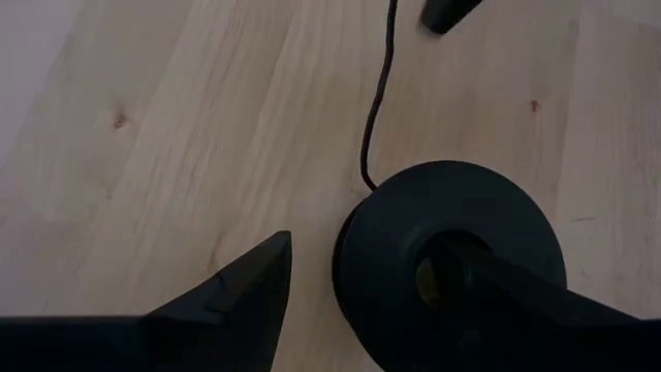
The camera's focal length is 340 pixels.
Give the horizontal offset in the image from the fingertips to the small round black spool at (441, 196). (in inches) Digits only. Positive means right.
+0.9
